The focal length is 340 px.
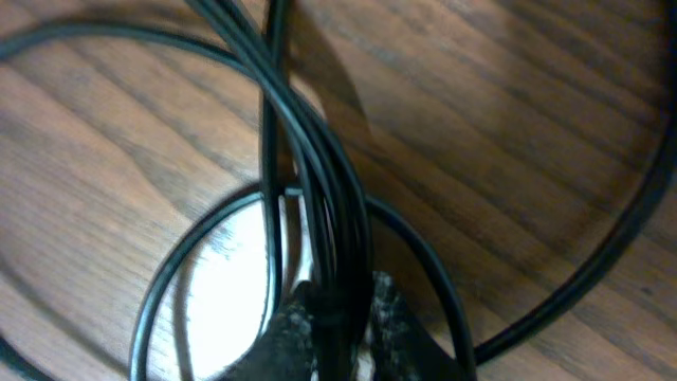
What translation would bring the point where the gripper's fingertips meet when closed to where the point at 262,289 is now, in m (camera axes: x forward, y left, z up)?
(0.006, 0.021, 0.005)

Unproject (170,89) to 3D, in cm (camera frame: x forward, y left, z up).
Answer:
(9.4, 4.5, 2.7)

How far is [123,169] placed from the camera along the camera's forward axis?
3.93 inches

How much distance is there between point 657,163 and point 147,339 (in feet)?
0.489

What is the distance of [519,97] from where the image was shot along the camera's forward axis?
83 mm

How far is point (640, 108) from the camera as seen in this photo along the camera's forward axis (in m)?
0.080

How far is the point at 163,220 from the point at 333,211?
53mm

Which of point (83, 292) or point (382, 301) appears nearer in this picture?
point (382, 301)

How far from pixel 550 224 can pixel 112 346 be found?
13.7cm

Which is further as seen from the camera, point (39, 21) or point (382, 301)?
point (39, 21)

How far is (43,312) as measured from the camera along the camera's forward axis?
11.2cm

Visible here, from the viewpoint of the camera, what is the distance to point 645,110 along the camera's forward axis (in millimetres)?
80

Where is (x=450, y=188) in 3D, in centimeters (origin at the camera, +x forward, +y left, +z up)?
(8.9, -3.0, 0.0)

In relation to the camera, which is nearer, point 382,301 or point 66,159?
point 382,301

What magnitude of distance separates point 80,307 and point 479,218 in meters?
0.126

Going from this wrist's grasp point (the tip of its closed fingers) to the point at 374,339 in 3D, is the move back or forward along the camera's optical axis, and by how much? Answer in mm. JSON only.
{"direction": "back", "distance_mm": 25}

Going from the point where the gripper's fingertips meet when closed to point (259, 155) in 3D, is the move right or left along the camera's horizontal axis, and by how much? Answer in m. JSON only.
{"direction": "left", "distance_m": 0.020}

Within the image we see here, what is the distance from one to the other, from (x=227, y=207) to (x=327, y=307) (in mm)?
39

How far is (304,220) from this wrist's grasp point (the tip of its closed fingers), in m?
0.027

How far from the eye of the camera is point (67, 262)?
4.25 inches

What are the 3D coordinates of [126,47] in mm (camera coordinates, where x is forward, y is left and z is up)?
(94, 58, 39)

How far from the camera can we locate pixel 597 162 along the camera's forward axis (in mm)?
83

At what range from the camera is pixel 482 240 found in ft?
0.294

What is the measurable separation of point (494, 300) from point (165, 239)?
0.312 feet

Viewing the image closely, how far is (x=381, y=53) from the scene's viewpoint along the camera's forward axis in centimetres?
8.5
